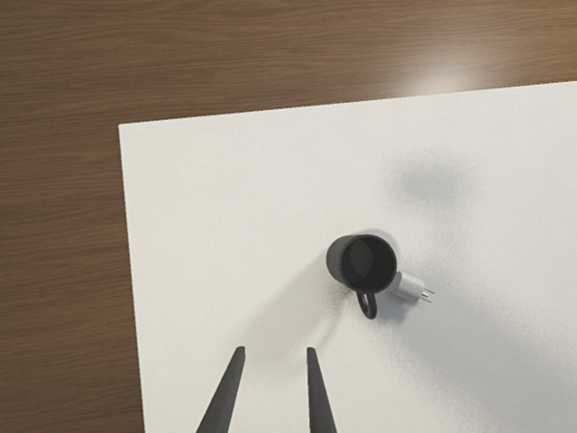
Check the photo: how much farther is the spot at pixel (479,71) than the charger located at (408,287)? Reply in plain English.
Around 29.5 inches, I think.
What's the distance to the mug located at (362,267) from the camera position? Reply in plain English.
The camera is 15.9 inches from the mug located at (362,267).
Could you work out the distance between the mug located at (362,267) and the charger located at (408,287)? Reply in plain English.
Around 2.5 inches.
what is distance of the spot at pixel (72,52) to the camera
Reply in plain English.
Its depth is about 40.9 inches.
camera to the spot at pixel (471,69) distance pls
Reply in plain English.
The depth is 44.5 inches.
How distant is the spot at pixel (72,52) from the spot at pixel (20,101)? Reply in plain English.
Estimated: 9.6 inches.
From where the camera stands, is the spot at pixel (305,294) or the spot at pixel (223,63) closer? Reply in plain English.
The spot at pixel (305,294) sits closer.
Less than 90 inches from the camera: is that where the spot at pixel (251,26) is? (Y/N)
Y.
